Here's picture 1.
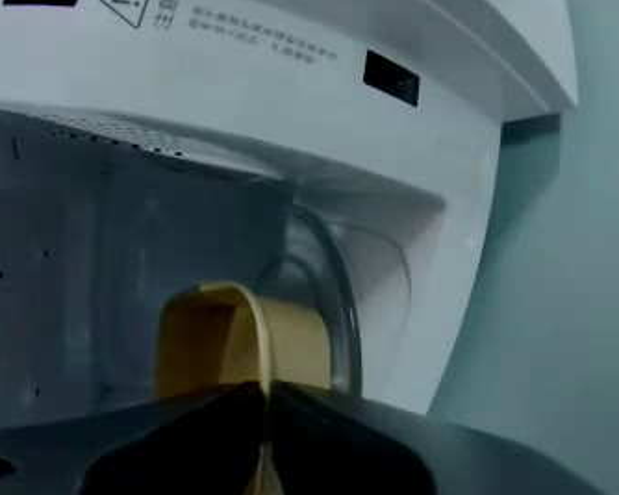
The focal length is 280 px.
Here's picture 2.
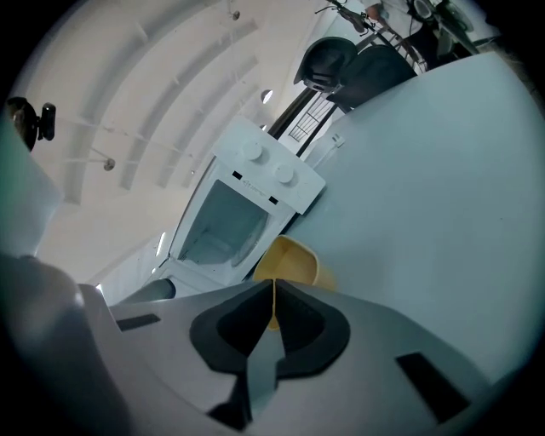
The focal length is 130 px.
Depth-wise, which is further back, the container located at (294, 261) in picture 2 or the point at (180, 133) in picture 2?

That would be the point at (180, 133) in picture 2.

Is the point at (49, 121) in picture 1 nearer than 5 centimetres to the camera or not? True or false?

false

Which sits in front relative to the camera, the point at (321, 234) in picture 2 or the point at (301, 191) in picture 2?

The point at (321, 234) in picture 2 is nearer the lens.

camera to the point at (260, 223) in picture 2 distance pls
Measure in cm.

Depth: 46.1 centimetres.

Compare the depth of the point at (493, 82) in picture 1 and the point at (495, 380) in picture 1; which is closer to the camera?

Closer: the point at (493, 82) in picture 1

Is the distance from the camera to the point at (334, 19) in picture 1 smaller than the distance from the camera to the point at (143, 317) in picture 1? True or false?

true

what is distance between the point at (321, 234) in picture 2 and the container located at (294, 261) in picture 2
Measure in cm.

Around 7.6 centimetres.

